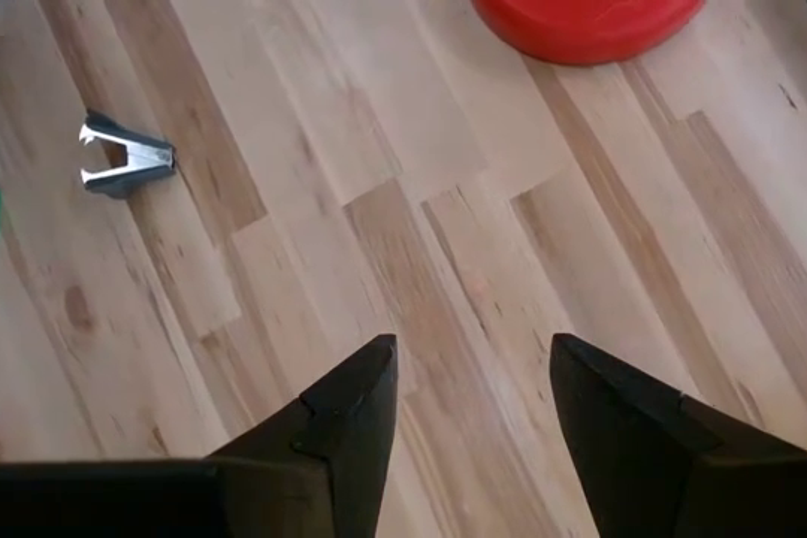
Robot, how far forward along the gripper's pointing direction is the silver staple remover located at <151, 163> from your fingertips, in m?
0.210m

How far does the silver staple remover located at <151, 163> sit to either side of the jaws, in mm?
Left by 189mm

